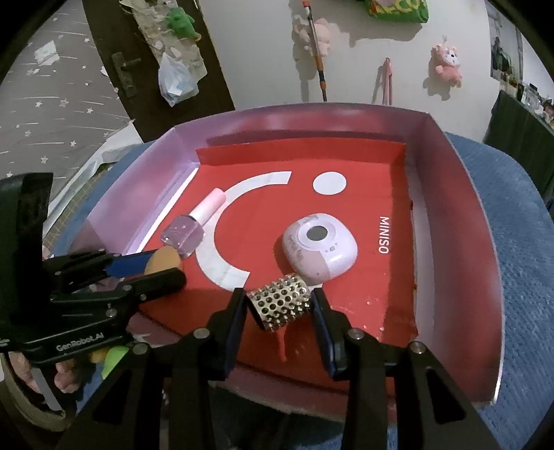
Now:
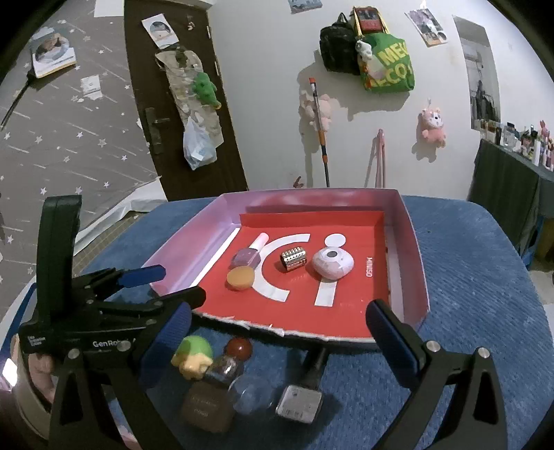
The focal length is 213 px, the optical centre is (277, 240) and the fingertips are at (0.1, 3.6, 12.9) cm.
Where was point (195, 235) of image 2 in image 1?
[141, 185]
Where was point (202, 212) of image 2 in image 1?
[145, 153]
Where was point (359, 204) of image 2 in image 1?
[369, 129]
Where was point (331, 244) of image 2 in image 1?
[323, 189]
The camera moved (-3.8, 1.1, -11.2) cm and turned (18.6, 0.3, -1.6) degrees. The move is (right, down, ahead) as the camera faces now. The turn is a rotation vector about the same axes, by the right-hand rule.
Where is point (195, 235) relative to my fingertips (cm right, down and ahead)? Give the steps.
Match in image 1: (141, 185)
Lens distortion: too large to triangulate
Depth by eye ≈ 33.8 cm
Right of the camera ≈ -13.7 cm
Down from the camera ≈ -0.8 cm
Offset = (right, down, depth) − fingertips = (-13.7, -0.8, 33.8) − (0.1, 3.6, 12.9) = (-13.8, -4.4, 20.9) cm
Between the fingers? no
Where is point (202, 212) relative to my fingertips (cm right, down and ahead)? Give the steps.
Match in image 1: (145, 153)
Lens distortion: too large to triangulate
Depth by eye ≈ 34.9 cm
Right of the camera ≈ -13.1 cm
Down from the camera ≈ -4.9 cm
Offset = (right, down, depth) − fingertips = (-13.1, -4.9, 34.9) − (0.1, 3.6, 12.9) = (-13.2, -8.5, 22.0) cm
Between the fingers? no
